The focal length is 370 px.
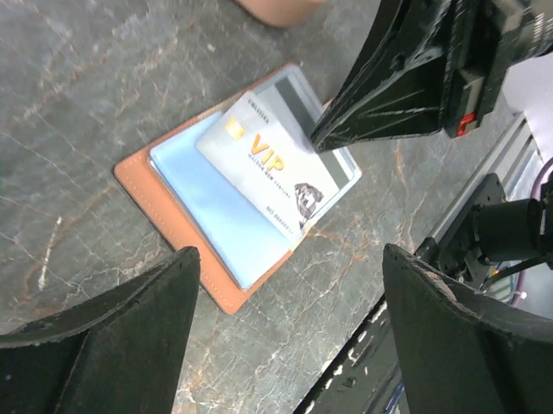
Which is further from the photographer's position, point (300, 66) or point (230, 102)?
point (300, 66)

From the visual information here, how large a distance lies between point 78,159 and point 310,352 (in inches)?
7.17

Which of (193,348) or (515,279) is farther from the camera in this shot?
(515,279)

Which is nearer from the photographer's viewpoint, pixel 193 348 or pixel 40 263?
pixel 40 263

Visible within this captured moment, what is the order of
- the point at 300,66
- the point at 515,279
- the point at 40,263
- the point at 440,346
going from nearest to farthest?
the point at 440,346
the point at 40,263
the point at 300,66
the point at 515,279

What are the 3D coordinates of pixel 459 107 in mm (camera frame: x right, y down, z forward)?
(100, -54, 199)

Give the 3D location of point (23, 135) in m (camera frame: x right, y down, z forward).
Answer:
(-0.116, -0.033, 0.176)

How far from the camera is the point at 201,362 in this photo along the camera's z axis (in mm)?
205

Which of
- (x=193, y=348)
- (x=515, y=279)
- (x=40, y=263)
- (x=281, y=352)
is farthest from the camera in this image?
(x=515, y=279)

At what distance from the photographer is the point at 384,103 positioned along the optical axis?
218 millimetres

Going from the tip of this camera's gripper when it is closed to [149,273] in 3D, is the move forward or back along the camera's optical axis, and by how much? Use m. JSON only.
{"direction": "back", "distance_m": 0.036}

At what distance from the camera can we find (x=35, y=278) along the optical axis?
0.554 feet

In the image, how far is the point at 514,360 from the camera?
58 mm

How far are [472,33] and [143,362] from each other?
0.619 feet

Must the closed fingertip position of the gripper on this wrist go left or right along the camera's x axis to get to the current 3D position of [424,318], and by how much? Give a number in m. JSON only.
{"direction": "right", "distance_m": 0.035}

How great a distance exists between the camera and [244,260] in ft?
0.703

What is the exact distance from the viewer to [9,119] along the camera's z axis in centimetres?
17.3

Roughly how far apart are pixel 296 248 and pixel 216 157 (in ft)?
0.284

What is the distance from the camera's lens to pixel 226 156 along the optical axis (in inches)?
8.66

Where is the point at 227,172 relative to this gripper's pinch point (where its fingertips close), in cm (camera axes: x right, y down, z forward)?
(-3.3, -3.9, 6.9)

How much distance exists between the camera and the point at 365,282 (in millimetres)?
293

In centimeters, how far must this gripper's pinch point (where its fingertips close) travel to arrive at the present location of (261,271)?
7.9

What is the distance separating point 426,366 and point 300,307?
0.514 ft

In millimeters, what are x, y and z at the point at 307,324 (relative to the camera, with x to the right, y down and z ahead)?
(21, 80, 252)

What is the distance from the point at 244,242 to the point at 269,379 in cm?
8.7

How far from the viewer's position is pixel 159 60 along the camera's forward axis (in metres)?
0.222

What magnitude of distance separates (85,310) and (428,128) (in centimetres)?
21.2
